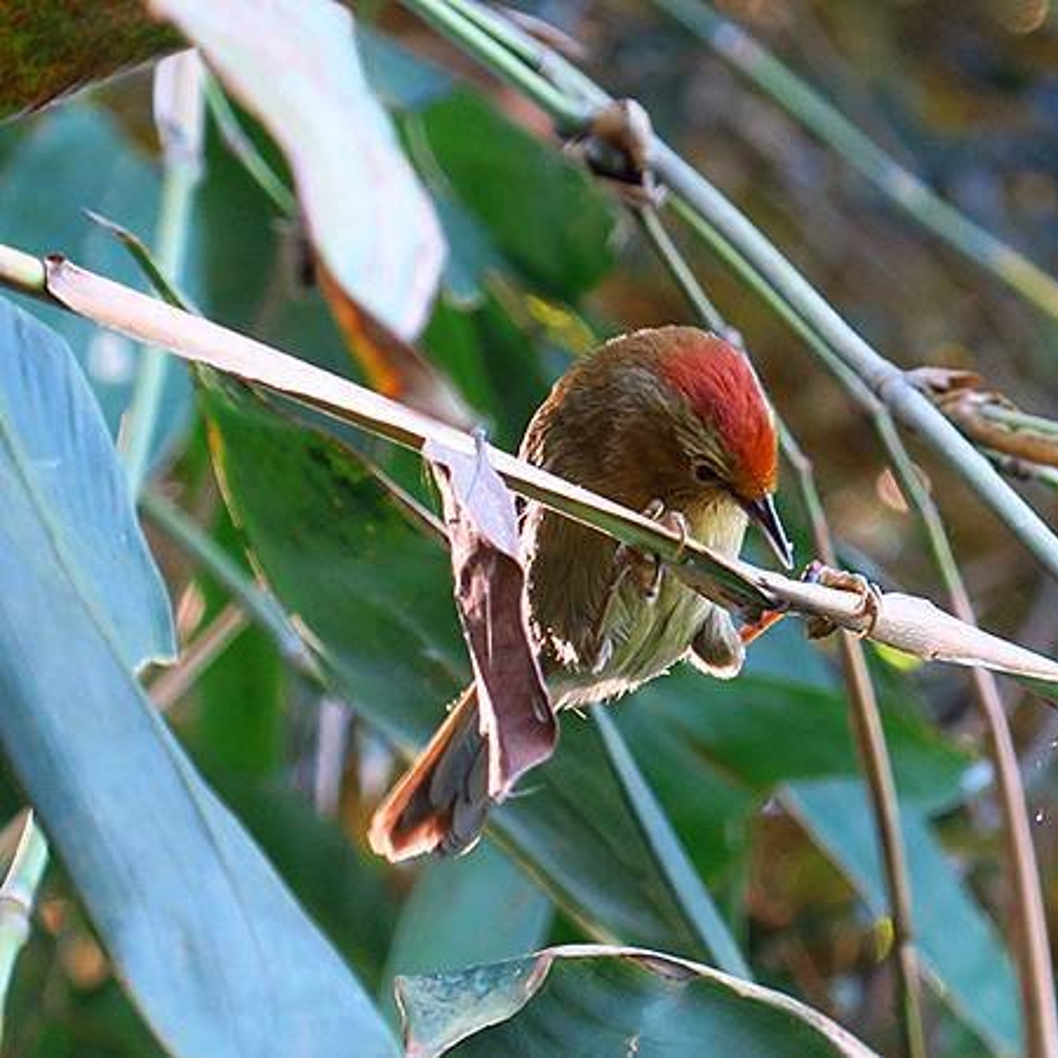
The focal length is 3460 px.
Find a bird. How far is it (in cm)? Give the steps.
Location: (598, 586)
Opposite edges: (405, 859), (734, 346)
Size in the image = √((734 − 405)² + (859 − 346)²) = 609 px
Real size ≈ 9.6 cm
Depth = focal length × real size ÷ size in the image = 3460 × 9.6 ÷ 609 = 54.5 cm
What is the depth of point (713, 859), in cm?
67.3
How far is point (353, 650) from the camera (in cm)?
58.4
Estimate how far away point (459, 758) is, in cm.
56.4
